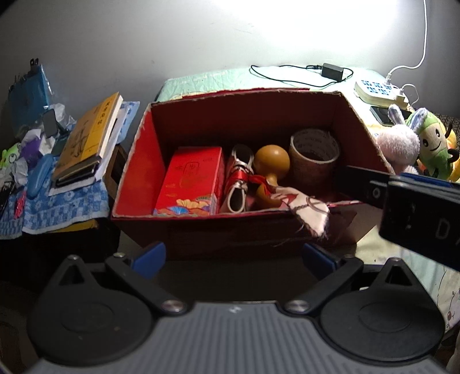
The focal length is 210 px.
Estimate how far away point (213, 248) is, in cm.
23.9
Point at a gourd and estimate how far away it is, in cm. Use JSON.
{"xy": [270, 172], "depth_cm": 30.3}
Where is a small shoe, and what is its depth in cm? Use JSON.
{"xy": [238, 178], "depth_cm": 29.2}
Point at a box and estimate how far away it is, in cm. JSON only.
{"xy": [138, 160], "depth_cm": 23.8}
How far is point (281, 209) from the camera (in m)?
0.172
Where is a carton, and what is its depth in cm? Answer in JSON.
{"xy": [189, 181], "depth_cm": 29.4}
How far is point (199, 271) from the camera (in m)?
0.270
